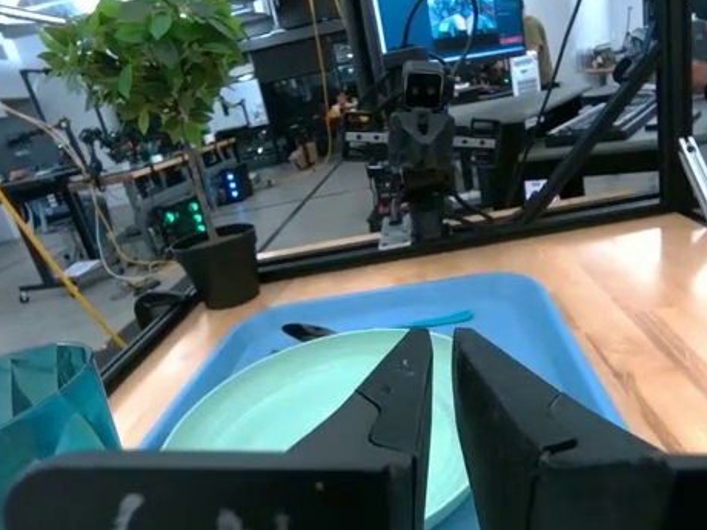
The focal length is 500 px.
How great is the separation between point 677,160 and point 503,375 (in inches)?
28.96

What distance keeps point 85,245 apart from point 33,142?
1.130 m

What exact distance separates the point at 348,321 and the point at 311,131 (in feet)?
18.028

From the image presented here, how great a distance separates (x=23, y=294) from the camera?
4647mm

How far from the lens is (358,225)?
385.1cm

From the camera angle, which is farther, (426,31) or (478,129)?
(426,31)

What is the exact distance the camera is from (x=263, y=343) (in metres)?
0.575

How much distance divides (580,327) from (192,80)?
0.525m

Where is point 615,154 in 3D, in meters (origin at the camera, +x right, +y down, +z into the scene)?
(0.482, -0.204, 0.878)

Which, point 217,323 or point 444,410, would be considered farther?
point 217,323

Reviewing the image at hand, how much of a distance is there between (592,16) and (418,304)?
15.105 feet

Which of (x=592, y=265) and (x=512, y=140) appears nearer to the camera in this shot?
(x=592, y=265)

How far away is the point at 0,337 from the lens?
12.048ft

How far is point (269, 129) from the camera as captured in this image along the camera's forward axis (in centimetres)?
571.7

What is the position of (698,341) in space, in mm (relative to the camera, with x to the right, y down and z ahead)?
(285, 64, 387)

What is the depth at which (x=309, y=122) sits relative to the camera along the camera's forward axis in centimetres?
578.1

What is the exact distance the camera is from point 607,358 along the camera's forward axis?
0.397 m

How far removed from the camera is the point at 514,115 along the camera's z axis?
101.3 cm

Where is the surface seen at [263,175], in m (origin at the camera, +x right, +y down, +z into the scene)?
(-1.021, -1.025, 5.853)

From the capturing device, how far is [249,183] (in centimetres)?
561.6

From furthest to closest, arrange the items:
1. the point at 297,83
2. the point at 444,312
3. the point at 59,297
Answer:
the point at 297,83 → the point at 59,297 → the point at 444,312

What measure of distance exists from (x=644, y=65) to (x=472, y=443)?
0.724 m

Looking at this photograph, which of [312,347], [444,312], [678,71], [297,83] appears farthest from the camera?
[297,83]
